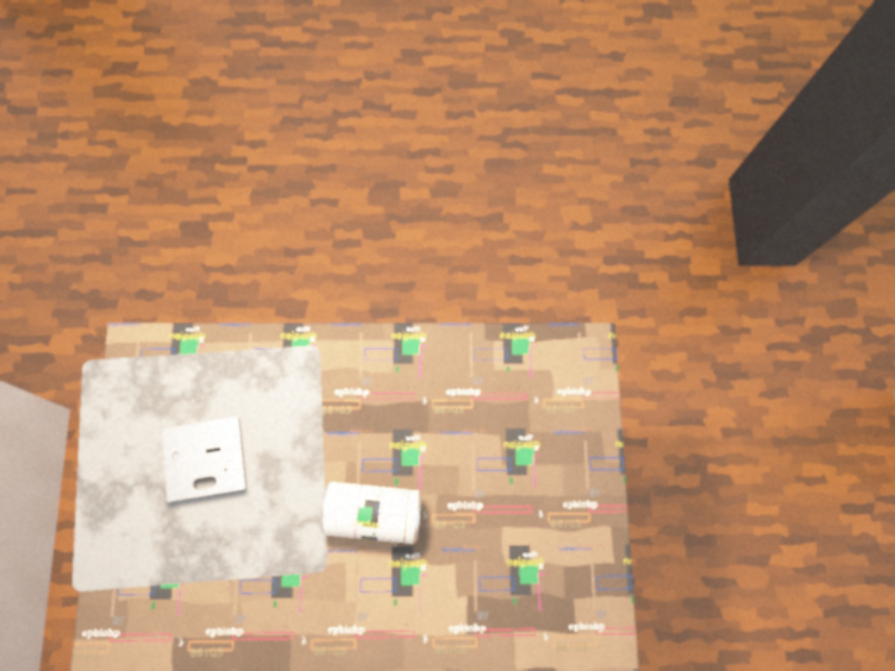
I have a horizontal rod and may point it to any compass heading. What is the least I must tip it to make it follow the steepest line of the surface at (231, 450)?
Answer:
0°.
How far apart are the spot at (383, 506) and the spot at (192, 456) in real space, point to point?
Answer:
0.265 m.
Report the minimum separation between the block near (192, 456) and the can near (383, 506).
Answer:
0.107 m.
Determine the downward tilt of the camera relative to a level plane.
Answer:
74°.
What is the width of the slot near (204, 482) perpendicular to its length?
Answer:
0.016 m.
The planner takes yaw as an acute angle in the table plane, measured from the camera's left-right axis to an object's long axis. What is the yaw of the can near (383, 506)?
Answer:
6°.
